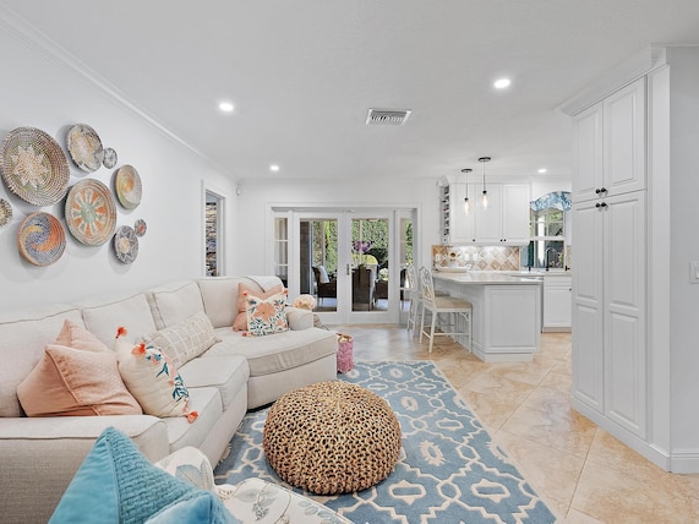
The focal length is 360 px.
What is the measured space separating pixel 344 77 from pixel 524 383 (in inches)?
119

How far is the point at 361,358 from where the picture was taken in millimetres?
4162

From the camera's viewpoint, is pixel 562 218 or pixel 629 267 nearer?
pixel 629 267

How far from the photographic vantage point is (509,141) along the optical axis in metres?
3.82

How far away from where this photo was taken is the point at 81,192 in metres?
2.20

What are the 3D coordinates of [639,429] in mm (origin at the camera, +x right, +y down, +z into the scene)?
(1739, 1002, 2191)

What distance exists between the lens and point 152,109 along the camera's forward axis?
2.87 metres

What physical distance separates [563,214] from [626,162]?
3.83 meters

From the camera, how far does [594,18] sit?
182cm

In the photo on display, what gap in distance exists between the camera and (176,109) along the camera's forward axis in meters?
2.88

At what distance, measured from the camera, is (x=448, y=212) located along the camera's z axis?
5526 millimetres

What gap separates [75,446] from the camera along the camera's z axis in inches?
45.5

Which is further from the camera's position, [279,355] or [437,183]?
[437,183]

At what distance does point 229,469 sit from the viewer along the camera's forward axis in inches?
79.0

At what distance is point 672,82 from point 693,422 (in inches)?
74.8

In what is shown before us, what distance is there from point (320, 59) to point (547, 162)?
12.4 ft

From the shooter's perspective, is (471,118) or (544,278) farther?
(544,278)

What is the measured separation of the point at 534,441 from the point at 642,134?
200 centimetres

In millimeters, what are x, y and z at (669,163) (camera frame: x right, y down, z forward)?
(1754, -542, 2010)

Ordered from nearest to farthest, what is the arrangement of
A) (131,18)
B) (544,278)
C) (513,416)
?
(131,18) → (513,416) → (544,278)

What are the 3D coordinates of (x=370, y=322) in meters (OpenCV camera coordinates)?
(0.35, 1.01, 6.07)

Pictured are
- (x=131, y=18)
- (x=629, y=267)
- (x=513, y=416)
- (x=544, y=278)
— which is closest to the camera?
(x=131, y=18)

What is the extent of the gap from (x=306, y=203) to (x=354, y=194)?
0.78m
